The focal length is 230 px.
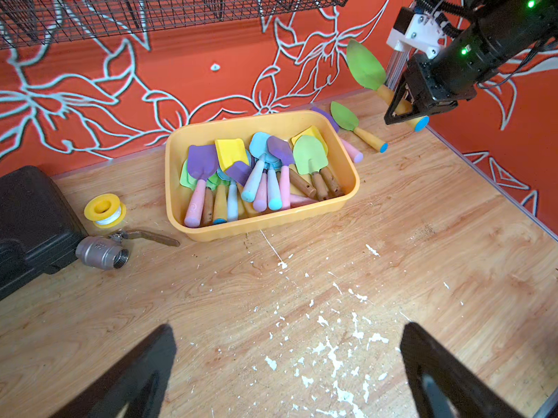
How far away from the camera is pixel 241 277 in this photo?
0.414 m

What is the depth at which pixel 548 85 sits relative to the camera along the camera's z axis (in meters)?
0.471

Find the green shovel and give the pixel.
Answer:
(365, 64)

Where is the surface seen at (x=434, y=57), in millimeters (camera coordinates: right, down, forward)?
(215, -196, 312)

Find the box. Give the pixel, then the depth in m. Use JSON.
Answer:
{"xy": [263, 222], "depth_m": 0.404}

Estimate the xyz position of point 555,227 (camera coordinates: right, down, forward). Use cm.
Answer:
(66.3, 4.2, 53.9)

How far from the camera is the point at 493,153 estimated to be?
0.604m

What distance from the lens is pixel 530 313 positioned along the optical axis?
1.315 feet

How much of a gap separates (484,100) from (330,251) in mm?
568

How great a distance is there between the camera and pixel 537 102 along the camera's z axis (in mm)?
495

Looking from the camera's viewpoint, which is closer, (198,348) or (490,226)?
(198,348)

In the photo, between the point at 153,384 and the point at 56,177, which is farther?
the point at 56,177

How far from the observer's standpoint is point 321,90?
70.3 cm

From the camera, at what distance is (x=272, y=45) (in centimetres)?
53.9

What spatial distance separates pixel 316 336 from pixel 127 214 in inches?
16.02

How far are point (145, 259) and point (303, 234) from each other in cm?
28.8

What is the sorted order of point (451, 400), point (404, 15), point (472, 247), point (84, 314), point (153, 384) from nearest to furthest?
point (451, 400)
point (153, 384)
point (404, 15)
point (84, 314)
point (472, 247)

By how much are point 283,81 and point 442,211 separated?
489mm

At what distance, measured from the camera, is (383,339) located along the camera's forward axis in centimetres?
37.4
